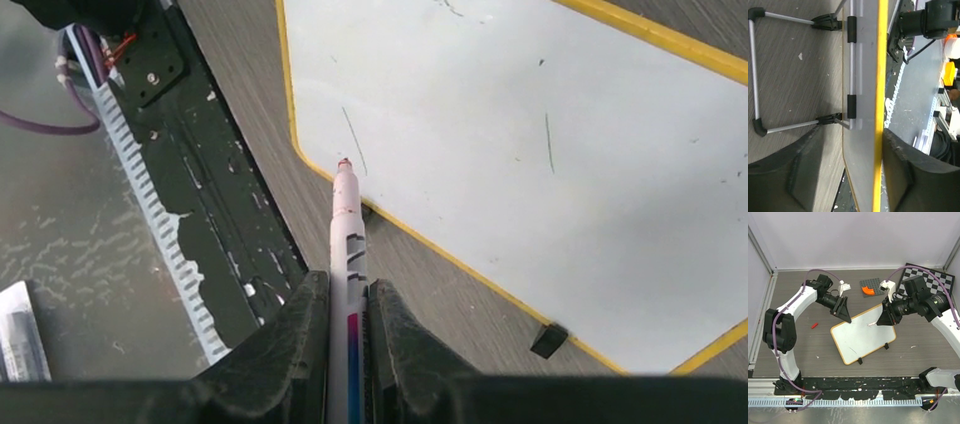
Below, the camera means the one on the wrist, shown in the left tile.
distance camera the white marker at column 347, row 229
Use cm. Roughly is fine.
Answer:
Estimated at 15 centimetres.
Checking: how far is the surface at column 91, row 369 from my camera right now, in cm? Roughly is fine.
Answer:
54 centimetres or so.
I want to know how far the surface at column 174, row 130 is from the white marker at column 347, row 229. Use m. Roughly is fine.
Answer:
Just about 0.41 metres.
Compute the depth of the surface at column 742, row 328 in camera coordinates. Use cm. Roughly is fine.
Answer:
About 25 centimetres from the camera.
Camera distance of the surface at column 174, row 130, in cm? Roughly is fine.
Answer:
Approximately 51 centimetres.
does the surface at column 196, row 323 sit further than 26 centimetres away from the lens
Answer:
yes
